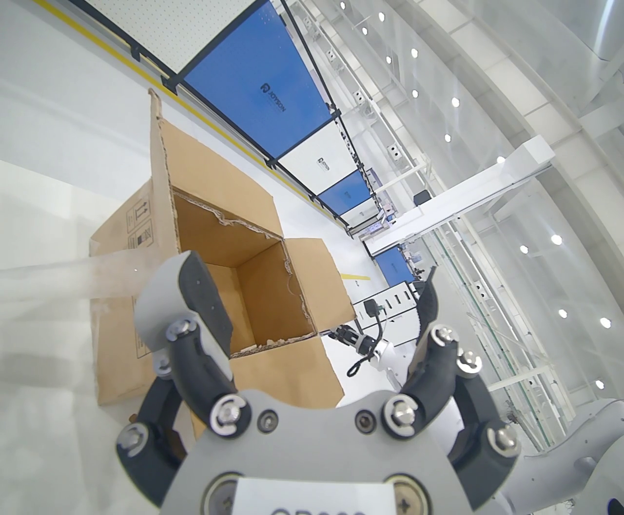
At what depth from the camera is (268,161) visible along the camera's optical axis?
3105mm

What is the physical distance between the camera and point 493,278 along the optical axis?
19.862 feet

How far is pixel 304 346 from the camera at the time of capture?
0.404 m

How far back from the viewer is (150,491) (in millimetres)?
55

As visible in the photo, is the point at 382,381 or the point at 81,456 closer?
the point at 81,456

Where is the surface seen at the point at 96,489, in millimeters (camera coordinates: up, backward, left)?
(-253, -219, 241)

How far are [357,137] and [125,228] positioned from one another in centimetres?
707.8

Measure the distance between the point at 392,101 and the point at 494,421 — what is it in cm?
812.3

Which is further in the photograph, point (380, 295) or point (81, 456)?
point (380, 295)

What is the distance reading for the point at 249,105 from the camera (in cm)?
229.7

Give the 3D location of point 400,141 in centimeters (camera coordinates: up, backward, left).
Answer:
(331.1, -653.4, -239.3)

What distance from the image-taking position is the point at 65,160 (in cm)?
88.3

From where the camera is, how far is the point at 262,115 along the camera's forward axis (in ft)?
8.039

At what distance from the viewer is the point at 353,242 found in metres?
5.773

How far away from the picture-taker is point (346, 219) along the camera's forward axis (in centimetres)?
537.2

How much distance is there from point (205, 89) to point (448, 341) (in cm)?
269.1

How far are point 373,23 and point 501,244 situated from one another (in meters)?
6.718

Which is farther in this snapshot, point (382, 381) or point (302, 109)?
point (382, 381)

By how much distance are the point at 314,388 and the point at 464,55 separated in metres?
6.927

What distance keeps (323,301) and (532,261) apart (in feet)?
24.233

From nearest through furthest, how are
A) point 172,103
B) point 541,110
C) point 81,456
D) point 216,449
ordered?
point 216,449 < point 81,456 < point 172,103 < point 541,110

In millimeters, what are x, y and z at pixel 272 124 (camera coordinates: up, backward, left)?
(1508, -2597, 499)

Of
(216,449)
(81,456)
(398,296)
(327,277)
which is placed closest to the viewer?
(216,449)
